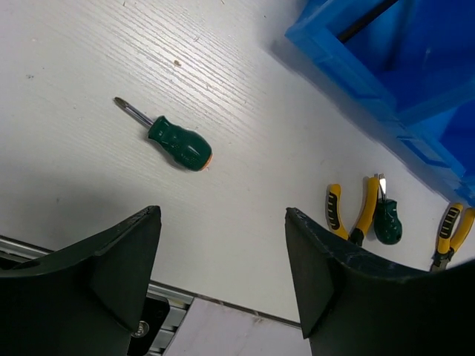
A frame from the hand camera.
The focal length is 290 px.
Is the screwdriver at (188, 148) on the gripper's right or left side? left
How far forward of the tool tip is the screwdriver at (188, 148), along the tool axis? 10.8cm
